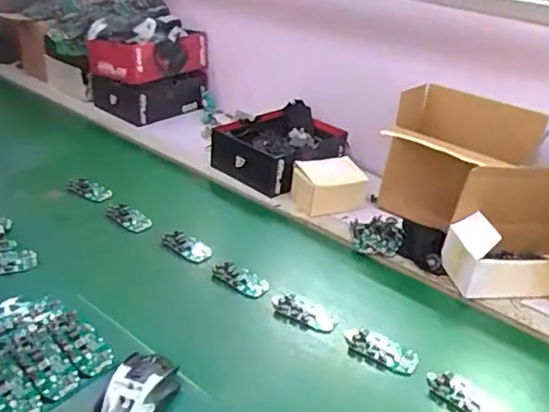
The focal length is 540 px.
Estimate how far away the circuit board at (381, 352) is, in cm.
74.5
